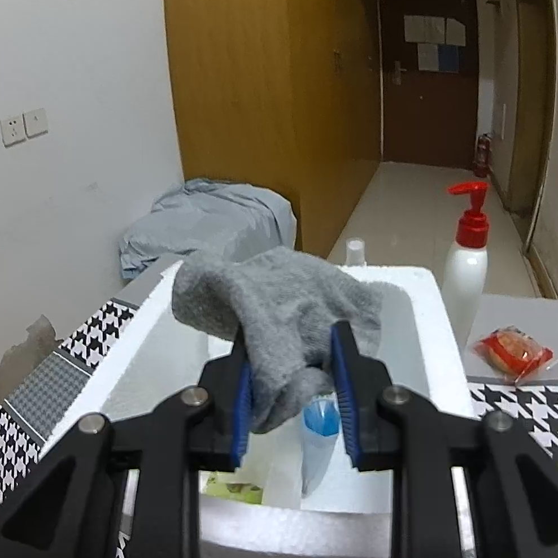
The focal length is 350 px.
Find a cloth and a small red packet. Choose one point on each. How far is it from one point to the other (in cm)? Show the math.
Cloth: pixel (235, 222), depth ~ 123.8 cm
Small red packet: pixel (508, 349), depth ~ 31.0 cm
Gap in the image plane ~ 48.1 cm
Depth gap = 123.8 - 31.0 = 92.8 cm
Straight-line distance = sqrt(gap in the image plane**2 + depth gap**2) = sqrt(48.1**2 + 92.8**2) = 104.5 cm
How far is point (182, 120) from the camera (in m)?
1.475
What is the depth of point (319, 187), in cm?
171.3
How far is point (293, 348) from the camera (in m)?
0.097
